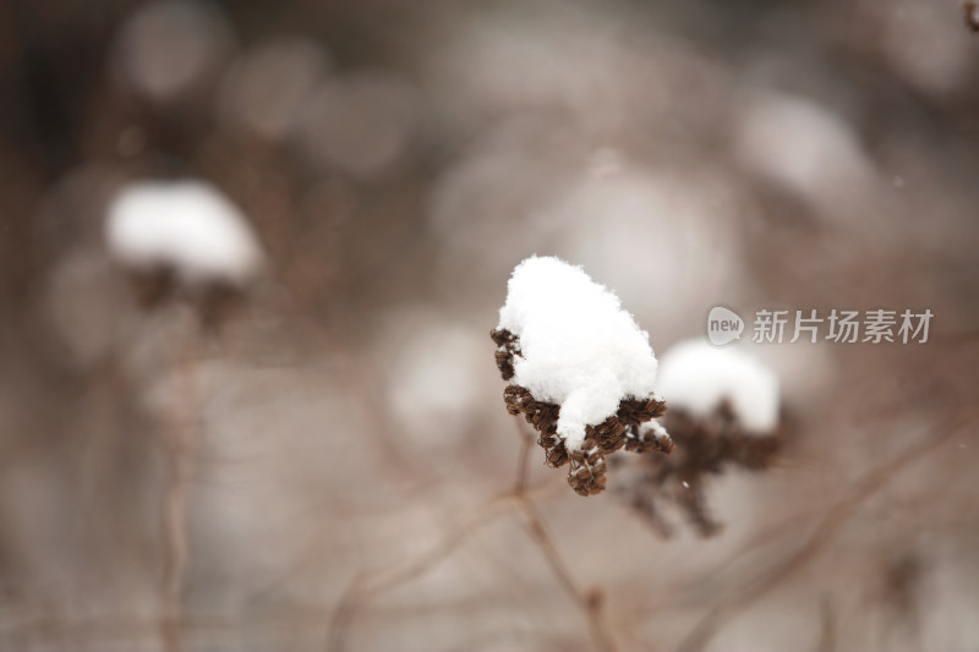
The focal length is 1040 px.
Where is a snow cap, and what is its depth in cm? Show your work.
Location: (574, 344)
Opposite edges: (525, 261), (613, 412)
Span in the image = √((613 − 525)² + (412 − 261)²) = 175 px
Real span ≈ 3.8 cm
Depth = focal length × real span / span in the image = 1040 × 3.8 / 175 = 22.6 cm
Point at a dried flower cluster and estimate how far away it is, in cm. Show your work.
Location: (594, 433)
Opposite edges: (497, 366), (667, 453)
Span in the image = √((667 − 497)² + (453 − 366)²) = 191 px
Real span ≈ 4.1 cm
Depth = focal length × real span / span in the image = 1040 × 4.1 / 191 = 22.3 cm
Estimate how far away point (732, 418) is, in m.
0.33
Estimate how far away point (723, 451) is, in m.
0.33
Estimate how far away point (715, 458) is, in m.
0.33
